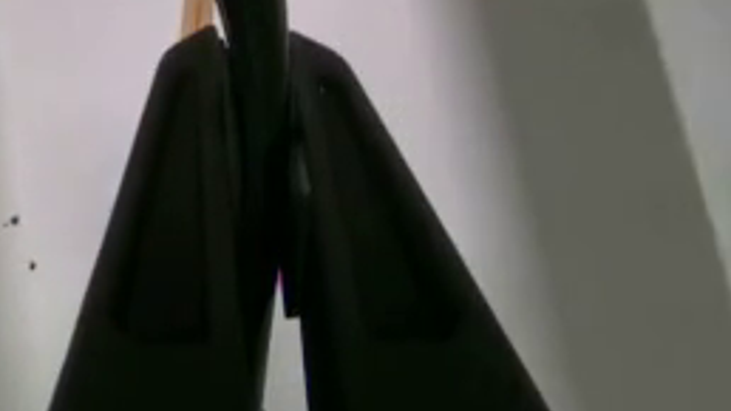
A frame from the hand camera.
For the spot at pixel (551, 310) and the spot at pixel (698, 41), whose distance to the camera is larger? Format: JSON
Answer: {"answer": "spot at pixel (551, 310)"}
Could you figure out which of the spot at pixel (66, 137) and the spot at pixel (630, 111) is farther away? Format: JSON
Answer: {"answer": "spot at pixel (630, 111)"}
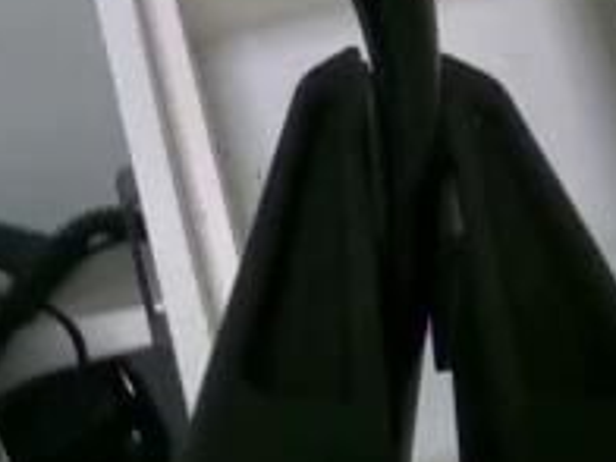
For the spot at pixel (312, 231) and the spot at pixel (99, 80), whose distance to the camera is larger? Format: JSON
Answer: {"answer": "spot at pixel (99, 80)"}
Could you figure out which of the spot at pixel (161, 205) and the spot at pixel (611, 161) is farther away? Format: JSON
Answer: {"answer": "spot at pixel (611, 161)"}
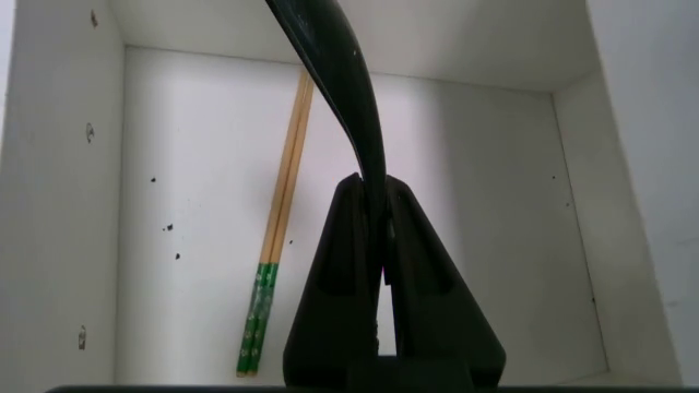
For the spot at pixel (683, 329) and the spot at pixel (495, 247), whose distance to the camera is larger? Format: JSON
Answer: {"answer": "spot at pixel (495, 247)"}
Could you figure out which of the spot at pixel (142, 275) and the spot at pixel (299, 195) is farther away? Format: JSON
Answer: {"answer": "spot at pixel (299, 195)"}
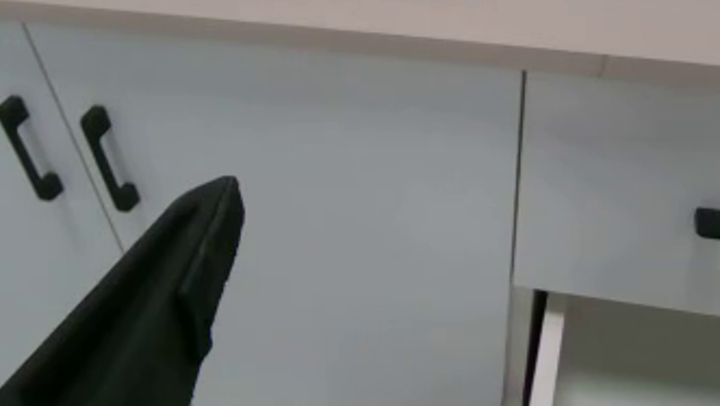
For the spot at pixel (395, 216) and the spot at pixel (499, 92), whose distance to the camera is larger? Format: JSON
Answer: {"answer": "spot at pixel (395, 216)"}
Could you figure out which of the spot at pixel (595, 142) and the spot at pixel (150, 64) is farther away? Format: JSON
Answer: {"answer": "spot at pixel (150, 64)"}
